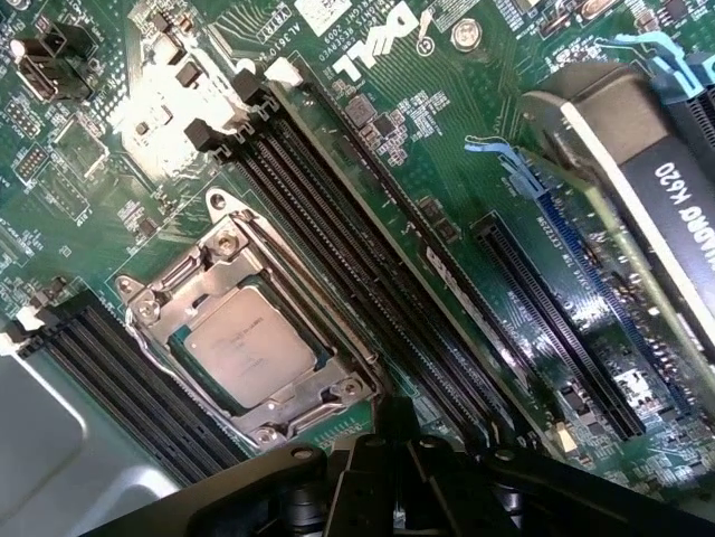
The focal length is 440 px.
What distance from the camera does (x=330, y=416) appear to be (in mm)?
173

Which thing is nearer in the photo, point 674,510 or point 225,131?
point 674,510

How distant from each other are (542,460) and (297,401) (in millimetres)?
97

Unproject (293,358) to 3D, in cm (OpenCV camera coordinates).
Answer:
(-2.3, 3.1, 16.2)

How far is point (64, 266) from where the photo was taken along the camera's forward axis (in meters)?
0.176

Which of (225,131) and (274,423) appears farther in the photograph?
(274,423)

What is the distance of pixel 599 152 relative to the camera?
0.064 meters

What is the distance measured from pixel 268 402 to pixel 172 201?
84 millimetres

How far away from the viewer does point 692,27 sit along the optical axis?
0.112 m

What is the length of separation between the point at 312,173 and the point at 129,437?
15.6 cm

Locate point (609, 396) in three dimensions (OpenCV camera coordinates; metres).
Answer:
(0.083, 0.041, 0.144)

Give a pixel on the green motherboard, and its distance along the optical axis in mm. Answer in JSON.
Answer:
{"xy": [447, 147], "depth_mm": 134}

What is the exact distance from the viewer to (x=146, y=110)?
0.480ft

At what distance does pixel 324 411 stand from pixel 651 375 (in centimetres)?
11.7

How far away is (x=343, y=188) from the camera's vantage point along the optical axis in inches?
5.41

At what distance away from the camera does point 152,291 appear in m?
0.166

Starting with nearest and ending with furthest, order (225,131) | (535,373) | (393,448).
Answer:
(393,448), (225,131), (535,373)

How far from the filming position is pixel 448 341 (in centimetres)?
15.3
